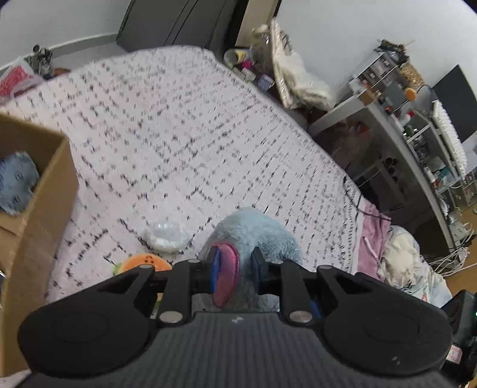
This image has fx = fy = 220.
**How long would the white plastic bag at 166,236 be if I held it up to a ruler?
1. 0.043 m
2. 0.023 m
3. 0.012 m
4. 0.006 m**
1.

